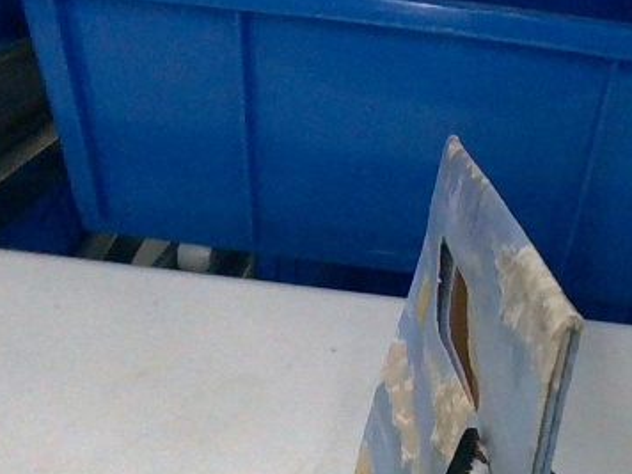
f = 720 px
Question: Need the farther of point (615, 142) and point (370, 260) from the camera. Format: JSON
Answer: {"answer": "point (370, 260)"}

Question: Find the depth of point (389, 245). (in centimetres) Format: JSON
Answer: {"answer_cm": 43.6}

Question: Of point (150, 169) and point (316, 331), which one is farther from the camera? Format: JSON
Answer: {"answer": "point (150, 169)"}

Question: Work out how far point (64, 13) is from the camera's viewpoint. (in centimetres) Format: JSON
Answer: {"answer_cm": 40.6}

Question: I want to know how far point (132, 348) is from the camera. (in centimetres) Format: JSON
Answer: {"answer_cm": 35.5}

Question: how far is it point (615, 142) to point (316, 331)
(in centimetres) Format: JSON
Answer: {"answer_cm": 18.5}

